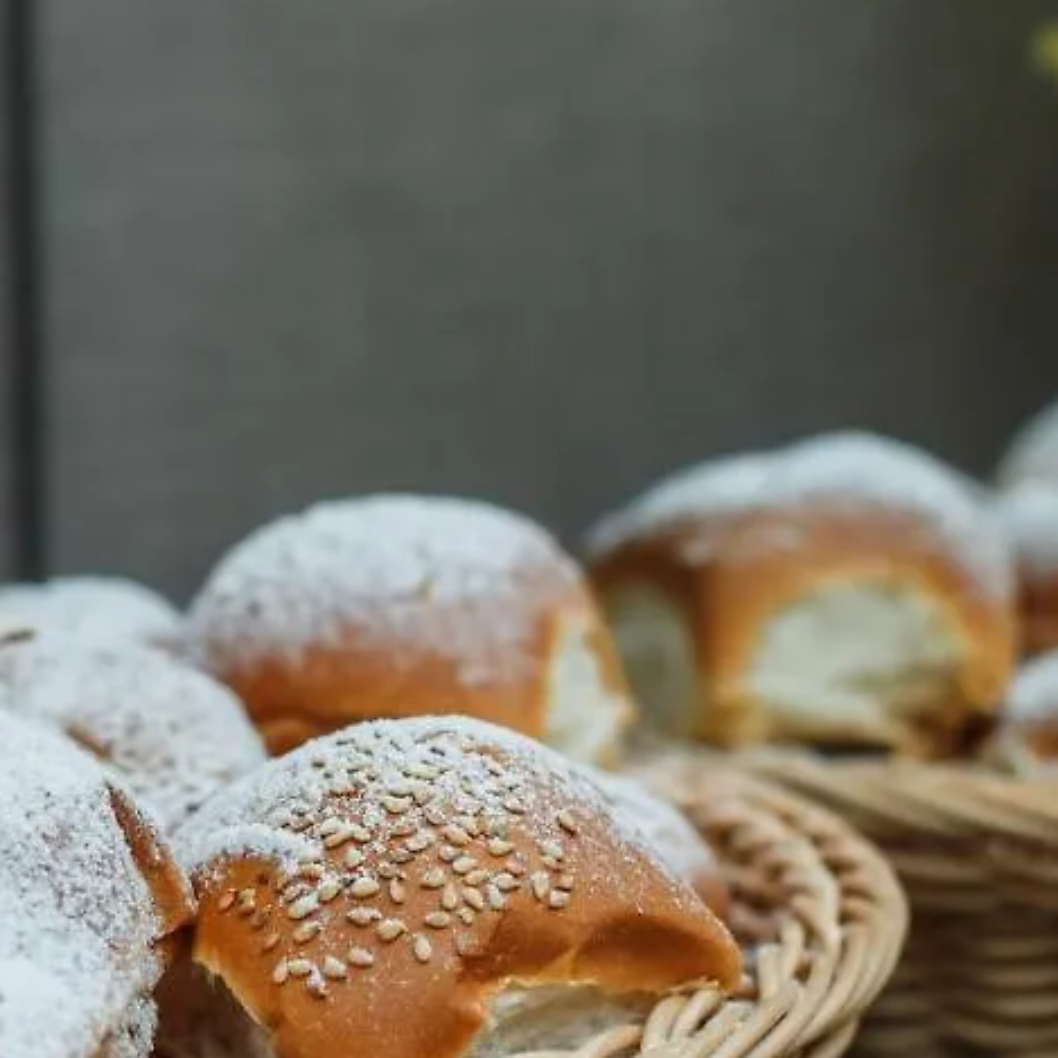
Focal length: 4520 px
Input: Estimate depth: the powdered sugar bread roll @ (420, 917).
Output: Around 0.743 meters.
